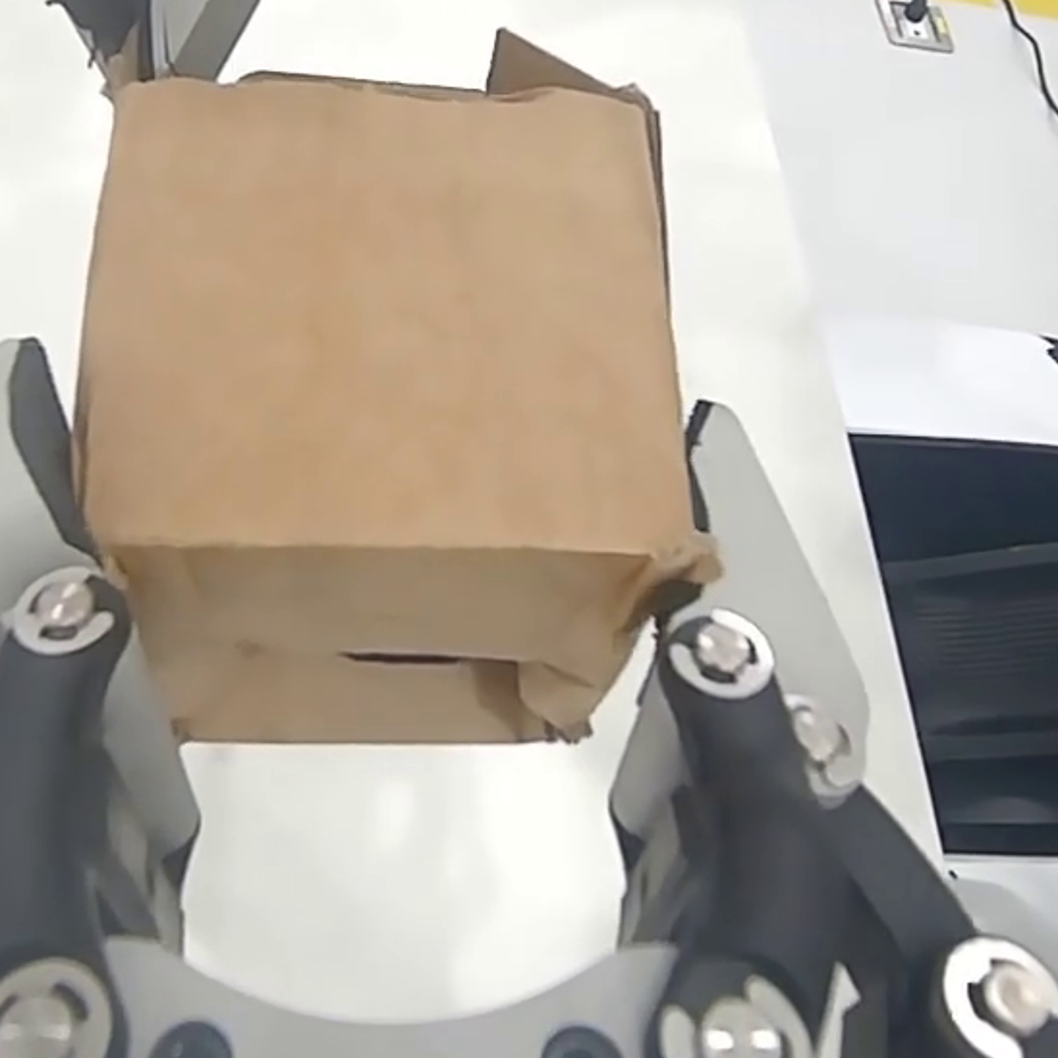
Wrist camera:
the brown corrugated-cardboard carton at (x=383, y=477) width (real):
6.8 centimeters
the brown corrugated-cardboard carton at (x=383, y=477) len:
9.5 centimeters
